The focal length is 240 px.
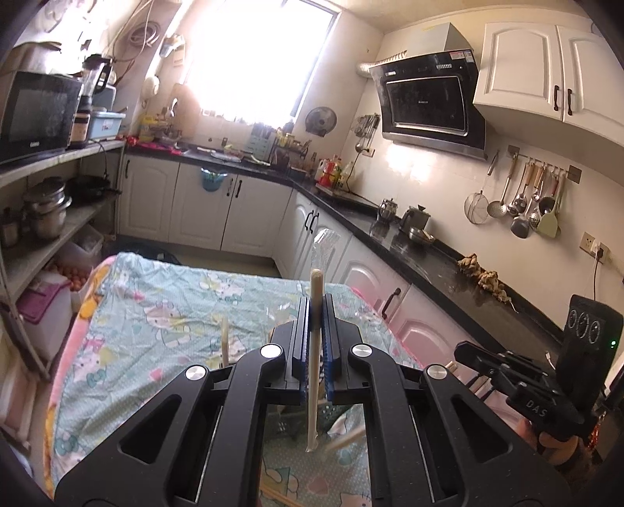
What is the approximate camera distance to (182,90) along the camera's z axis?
1.469m

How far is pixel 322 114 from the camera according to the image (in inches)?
79.32

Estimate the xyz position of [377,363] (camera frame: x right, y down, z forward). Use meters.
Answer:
(0.022, 0.038, 0.071)

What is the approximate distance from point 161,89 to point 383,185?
201.3cm

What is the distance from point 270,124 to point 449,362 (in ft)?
7.166

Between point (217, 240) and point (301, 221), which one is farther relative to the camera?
point (217, 240)

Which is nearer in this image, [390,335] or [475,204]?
[390,335]

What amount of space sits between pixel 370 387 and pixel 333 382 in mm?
12

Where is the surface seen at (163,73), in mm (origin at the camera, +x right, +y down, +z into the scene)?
(-1237, -1470, 1317)

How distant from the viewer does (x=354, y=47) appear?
1800 millimetres

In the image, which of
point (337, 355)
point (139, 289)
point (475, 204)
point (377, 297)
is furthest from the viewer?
point (475, 204)

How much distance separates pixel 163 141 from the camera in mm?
1397

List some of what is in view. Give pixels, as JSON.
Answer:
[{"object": "black counter", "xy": [429, 257]}]

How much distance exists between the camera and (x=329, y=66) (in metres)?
1.846

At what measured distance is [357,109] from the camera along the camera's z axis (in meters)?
2.105

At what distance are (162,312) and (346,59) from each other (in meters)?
2.571

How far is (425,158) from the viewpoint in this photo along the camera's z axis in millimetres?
1352

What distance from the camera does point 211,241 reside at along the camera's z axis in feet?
5.479
